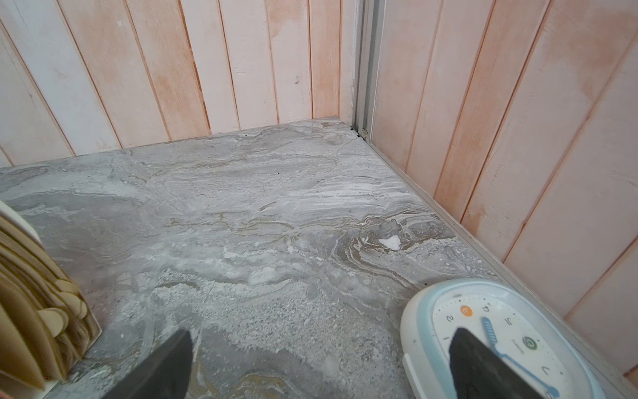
Q: Work out how far the spot at [521, 283] is from the camera's viewpoint. Answer in a sentence.
A: The spot at [521, 283] has a depth from the camera of 289 mm.
Q: closest to cam between the spot at [533, 344] and the spot at [18, 92]? Answer in a sentence.
A: Of the two, the spot at [533, 344] and the spot at [18, 92], the one nearest the camera is the spot at [533, 344].
Q: Distance from camera: which is greater, the spot at [448, 44] or the spot at [60, 126]? Answer in a sentence.
A: Given the spot at [448, 44] and the spot at [60, 126], the farther one from the lens is the spot at [60, 126].
